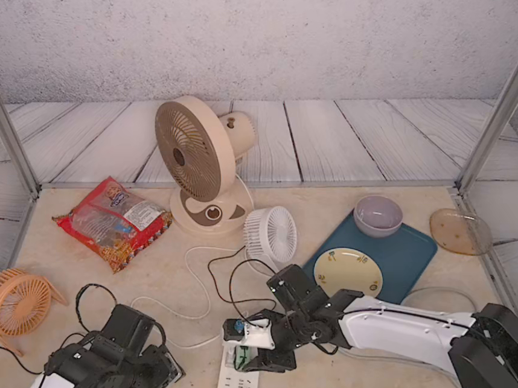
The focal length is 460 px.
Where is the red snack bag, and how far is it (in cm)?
(116, 221), 107.7 cm
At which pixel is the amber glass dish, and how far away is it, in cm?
(455, 230), 113.8 cm
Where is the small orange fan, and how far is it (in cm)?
(12, 301), 89.0 cm
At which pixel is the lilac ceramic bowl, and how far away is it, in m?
(375, 216), 1.118 m
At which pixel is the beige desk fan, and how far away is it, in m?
(199, 150), 0.933 m
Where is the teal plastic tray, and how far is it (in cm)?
(404, 255), 107.6 cm
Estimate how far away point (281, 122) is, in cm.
112.9
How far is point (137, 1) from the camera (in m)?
0.909
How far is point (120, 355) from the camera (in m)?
0.628
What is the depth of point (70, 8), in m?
0.920
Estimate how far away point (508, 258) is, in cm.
110.0
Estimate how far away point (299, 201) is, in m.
1.207
